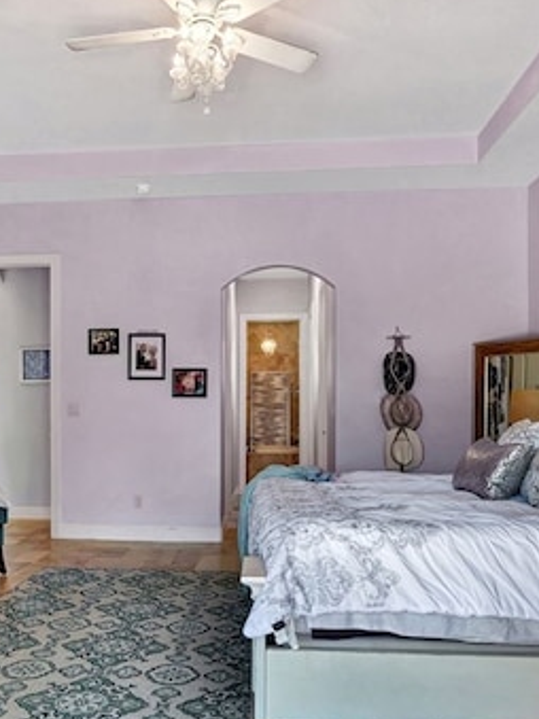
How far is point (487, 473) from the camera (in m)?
2.801
